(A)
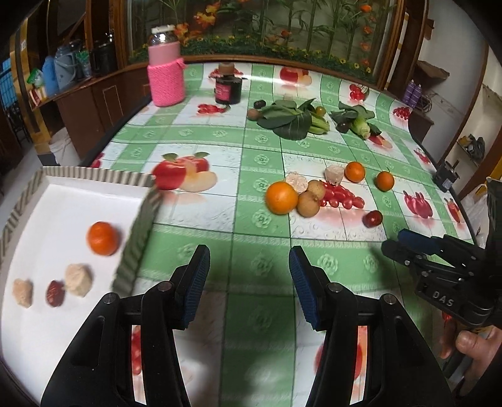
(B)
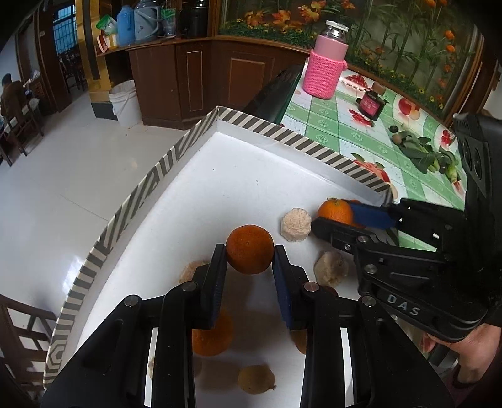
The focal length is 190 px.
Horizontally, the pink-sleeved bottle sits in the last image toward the right.
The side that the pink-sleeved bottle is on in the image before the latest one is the left.
